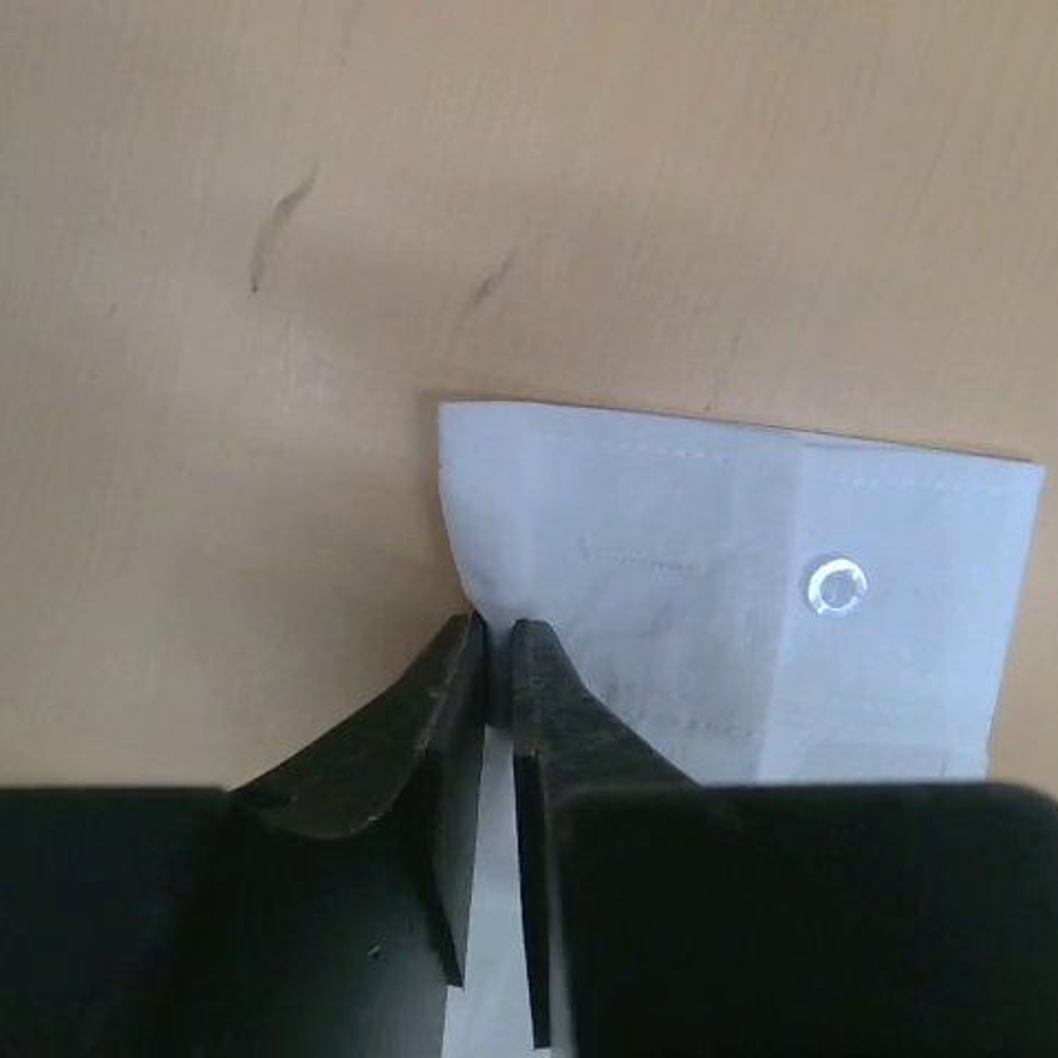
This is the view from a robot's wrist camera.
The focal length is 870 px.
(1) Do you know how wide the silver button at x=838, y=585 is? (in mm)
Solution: 11 mm.
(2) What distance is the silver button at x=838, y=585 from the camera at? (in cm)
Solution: 14.7 cm.
